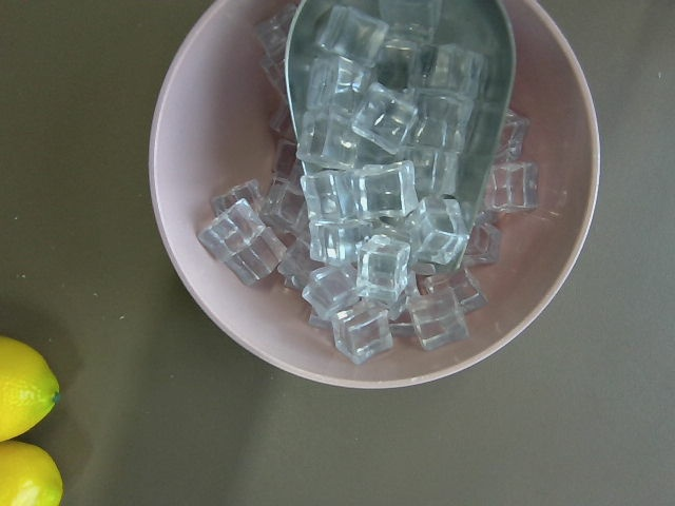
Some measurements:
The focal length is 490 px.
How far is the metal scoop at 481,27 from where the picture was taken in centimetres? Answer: 20.7 centimeters
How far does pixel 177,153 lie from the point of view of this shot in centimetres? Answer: 23.7 centimeters
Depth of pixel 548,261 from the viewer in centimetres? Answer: 23.1 centimeters
